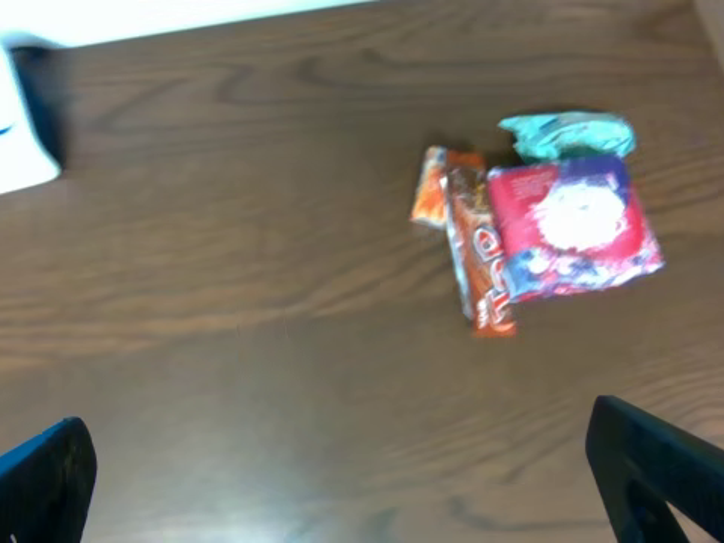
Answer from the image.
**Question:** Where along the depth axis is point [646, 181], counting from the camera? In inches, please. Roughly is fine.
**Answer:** Around 21 in.

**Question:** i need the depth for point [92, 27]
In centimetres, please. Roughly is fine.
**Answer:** Maybe 50 cm.

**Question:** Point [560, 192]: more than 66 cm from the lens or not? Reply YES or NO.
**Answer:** NO

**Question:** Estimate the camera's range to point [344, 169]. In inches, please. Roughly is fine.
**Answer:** It's roughly 20 in from the lens.

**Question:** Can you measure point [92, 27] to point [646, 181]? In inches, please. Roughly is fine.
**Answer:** Estimated: 24 in.

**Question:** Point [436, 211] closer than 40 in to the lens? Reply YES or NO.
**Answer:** YES

